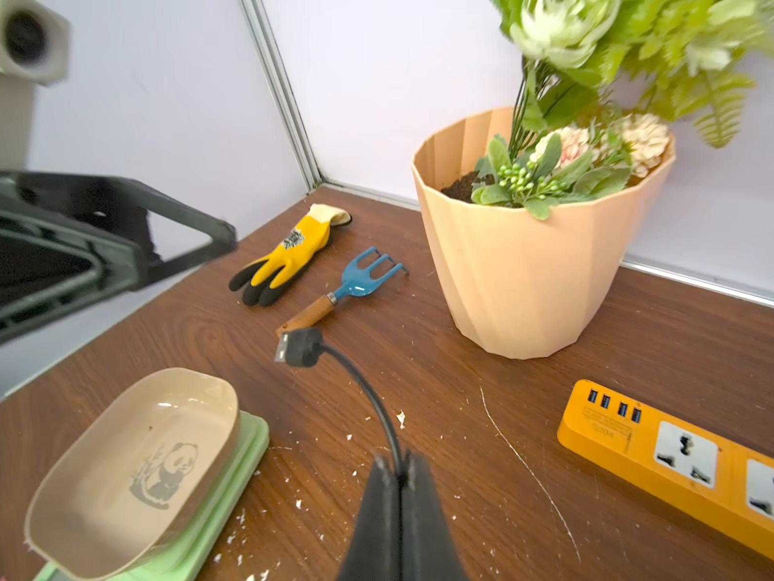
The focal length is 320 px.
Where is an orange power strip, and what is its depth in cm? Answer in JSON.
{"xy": [612, 433], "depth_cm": 25.1}
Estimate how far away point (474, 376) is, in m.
0.342
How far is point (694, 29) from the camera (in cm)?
17.5
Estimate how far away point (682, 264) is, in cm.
38.5
